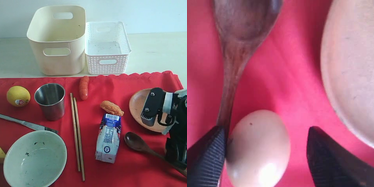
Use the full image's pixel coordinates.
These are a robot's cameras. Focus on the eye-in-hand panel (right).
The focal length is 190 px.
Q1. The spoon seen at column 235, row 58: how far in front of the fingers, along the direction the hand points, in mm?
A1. 18 mm

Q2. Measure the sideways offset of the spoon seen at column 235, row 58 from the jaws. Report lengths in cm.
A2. left 1.8 cm

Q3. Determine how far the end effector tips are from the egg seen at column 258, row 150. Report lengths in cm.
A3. 1.3 cm

